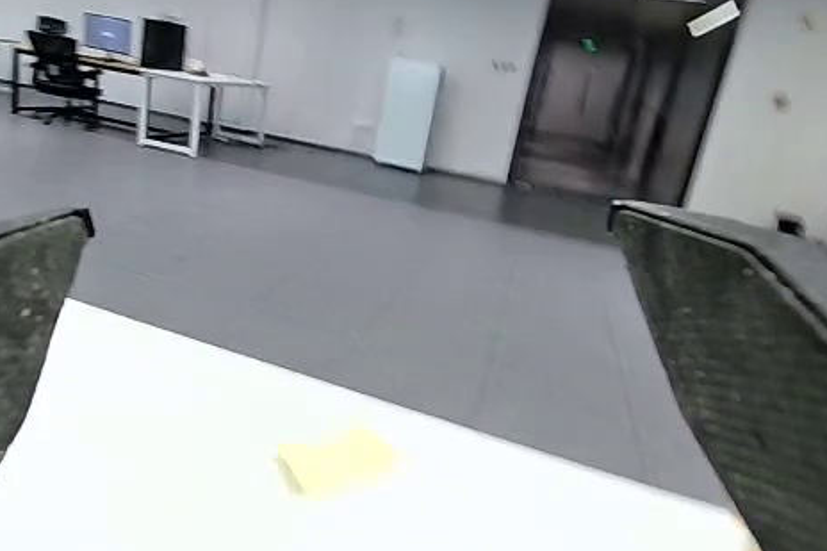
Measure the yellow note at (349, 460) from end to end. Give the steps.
Real size ≈ 9.2 cm
Endpoints: (284, 476), (395, 450)
Size in the image = √((395 − 284)² + (476 − 450)²) = 114 px
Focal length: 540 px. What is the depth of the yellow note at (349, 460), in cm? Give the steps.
Distance from the camera = focal length × real size / size in the image = 540 × 9.2 / 114 = 43.6 cm
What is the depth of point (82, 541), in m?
0.321
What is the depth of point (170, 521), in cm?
34.3
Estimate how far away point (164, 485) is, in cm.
37.1
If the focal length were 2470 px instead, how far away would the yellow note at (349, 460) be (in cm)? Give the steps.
Distance from the camera = focal length × real size / size in the image = 2470 × 9.2 / 114 = 199.3 cm
